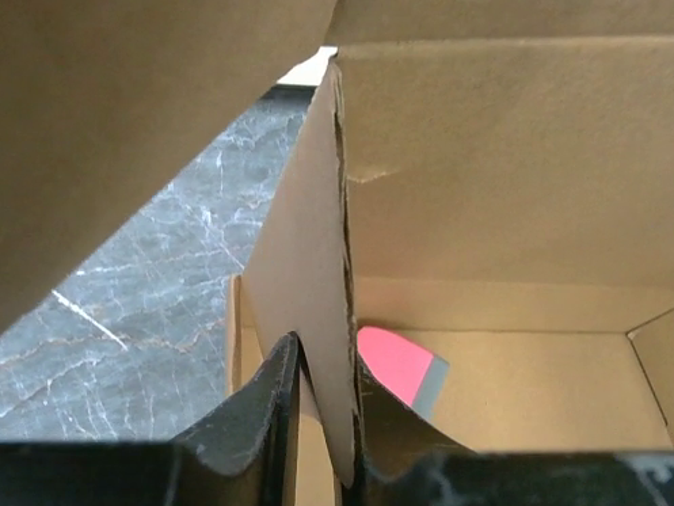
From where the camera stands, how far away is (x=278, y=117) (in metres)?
0.359

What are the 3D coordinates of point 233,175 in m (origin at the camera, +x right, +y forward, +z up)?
(-0.064, 0.330, 0.047)

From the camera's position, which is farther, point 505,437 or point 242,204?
point 242,204

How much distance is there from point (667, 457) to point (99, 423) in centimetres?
26.6

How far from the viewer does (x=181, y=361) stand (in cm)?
27.2

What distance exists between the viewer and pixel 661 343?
30.7cm

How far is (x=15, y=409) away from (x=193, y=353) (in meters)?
0.087

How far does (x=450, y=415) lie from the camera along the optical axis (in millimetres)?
282

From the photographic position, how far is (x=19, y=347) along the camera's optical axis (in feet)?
0.845

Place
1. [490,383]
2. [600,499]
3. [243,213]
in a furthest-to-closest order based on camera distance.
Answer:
1. [243,213]
2. [490,383]
3. [600,499]

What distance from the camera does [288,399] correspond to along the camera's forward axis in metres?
0.102

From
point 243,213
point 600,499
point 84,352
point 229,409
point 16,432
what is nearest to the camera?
point 600,499

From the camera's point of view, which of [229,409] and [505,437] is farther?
[505,437]

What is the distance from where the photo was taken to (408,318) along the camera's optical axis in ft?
0.921

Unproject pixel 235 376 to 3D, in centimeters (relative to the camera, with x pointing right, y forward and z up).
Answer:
(-5.2, 26.7, -6.3)

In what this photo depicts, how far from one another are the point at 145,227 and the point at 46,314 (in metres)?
0.070

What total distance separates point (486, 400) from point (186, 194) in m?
0.209

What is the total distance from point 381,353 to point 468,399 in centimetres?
6.1

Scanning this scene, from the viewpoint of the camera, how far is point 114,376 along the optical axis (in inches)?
10.30

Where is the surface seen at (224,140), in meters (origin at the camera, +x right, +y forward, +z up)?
(-0.072, 0.341, 0.071)

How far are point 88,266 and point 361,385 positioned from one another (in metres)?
0.229

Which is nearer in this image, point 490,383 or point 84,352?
point 84,352

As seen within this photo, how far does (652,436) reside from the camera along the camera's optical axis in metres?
0.299
